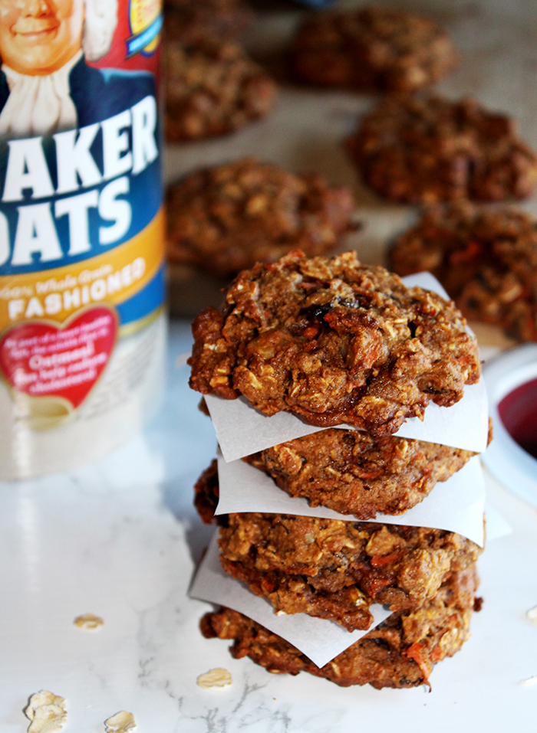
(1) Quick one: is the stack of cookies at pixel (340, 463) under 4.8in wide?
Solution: Yep
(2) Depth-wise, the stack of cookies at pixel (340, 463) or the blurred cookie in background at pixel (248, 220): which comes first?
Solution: The stack of cookies
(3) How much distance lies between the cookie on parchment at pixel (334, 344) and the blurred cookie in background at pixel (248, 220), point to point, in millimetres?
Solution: 244mm
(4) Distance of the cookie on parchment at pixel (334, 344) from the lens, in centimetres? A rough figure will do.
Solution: 34cm
